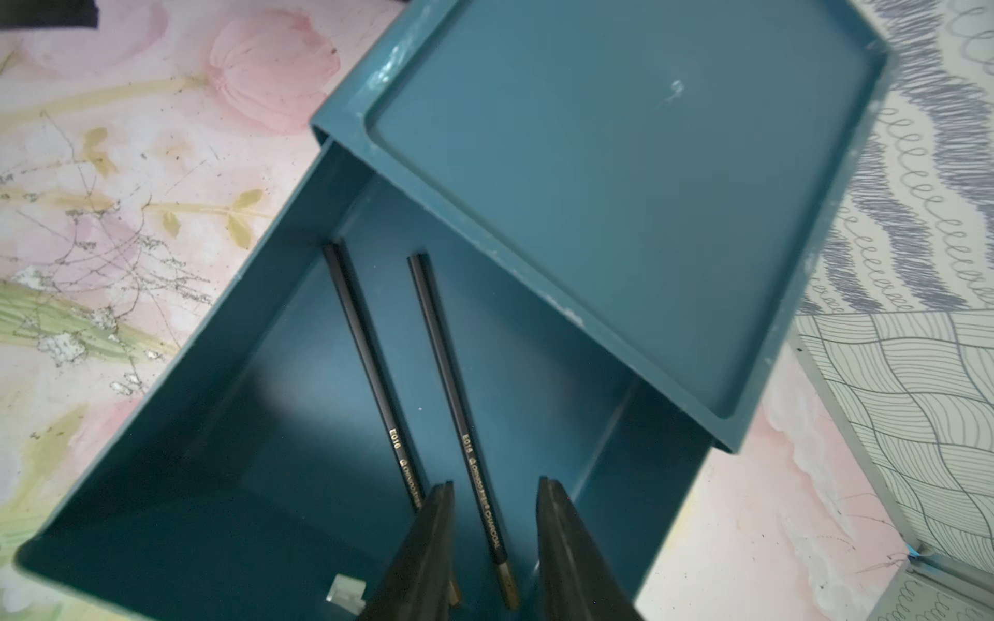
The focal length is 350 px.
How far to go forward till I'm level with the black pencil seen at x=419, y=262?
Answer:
The black pencil seen at x=419, y=262 is 10.0 cm ahead.
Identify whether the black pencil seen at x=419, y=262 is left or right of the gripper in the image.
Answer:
Left, that's it.
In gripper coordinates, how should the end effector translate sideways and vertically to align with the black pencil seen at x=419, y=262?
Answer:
Go 3.7 cm to the left and 2.8 cm up.
